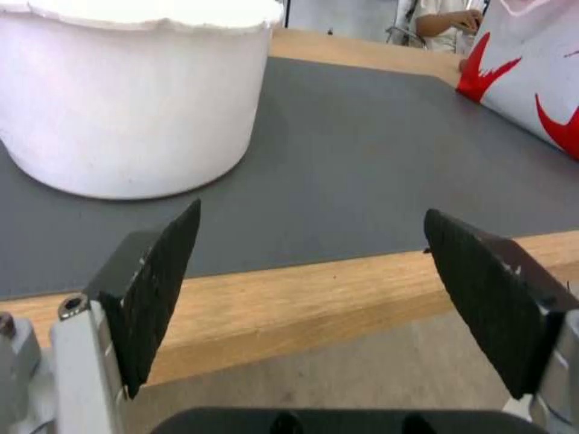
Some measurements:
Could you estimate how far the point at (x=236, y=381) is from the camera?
36.5in
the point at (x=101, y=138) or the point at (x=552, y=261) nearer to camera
the point at (x=101, y=138)
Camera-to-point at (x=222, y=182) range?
9.2in
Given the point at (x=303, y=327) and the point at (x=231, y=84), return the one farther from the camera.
the point at (x=231, y=84)
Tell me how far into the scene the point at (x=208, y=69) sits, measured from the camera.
6.9in
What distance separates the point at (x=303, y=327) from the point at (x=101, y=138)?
5.7in
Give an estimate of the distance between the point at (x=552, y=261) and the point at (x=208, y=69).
11.5in
